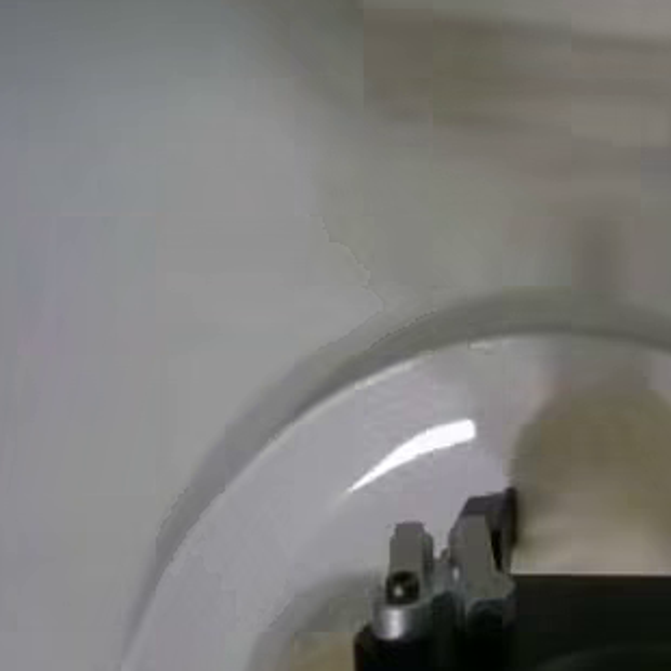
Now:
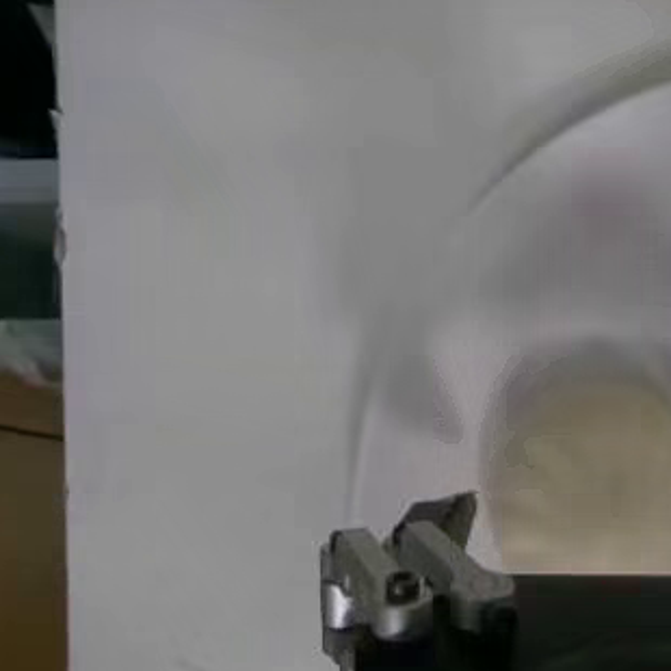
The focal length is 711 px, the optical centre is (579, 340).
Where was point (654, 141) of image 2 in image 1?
[438, 396]
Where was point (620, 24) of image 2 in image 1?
[425, 282]
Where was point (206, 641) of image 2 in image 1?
out of view
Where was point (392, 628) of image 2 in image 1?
on the gripper
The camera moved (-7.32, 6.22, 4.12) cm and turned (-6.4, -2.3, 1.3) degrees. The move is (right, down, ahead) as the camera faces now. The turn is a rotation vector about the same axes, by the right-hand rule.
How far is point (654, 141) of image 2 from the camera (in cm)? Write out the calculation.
Same point in image 1: (438, 396)
Lens distortion: small
Corrected for the turn = (438, 396) rotated by (6.4, 2.3, -1.3) degrees = (468, 319)
Disparity in x = 468 - 654 = -186 px
Pixels from centre = 468 - 579 = -111 px
Depth = (focal length * move right - pixels from centre * move ahead) / disparity = (711 * (-7.32) - (-111) * 4.12) / (-186) = (-5204.52 - (-457.32)) / (-186) = -4747.2 / (-186) = 25.5 cm
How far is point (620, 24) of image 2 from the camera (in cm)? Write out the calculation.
Same point in image 1: (425, 282)
Lens distortion: small
Corrected for the turn = (425, 282) rotated by (6.4, 2.3, -1.3) degrees = (450, 205)
Disparity in y = 205 - 24 = 181 px
Pixels from centre = 205 - 340 = -135 px
Depth = (focal length * move down - pixels from centre * move ahead) / disparity = (711 * 6.22 - (-135) * 4.12) / 181 = (4422.42 - (-556.2)) / 181 = 4978.62 / 181 = 27.5 cm
